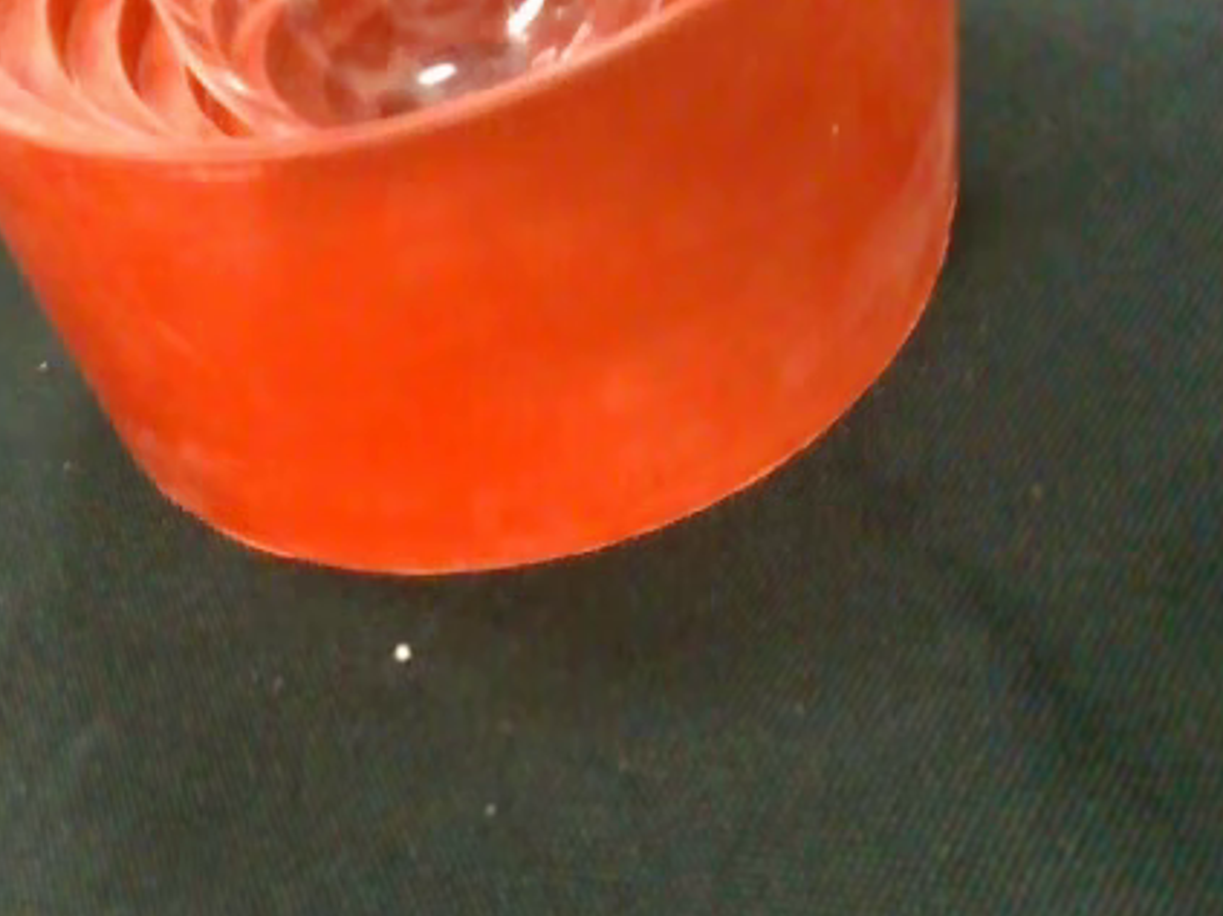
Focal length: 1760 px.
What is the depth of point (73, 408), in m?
0.189
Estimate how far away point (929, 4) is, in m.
0.147
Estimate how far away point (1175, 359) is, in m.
0.157
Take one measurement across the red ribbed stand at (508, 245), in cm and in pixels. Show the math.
Actual size ≈ 8.5 cm
Endpoints: (26, 272), (947, 221)
Size in the image = sqrt((947 - 26)^2 + (272 - 221)^2) = 922 px
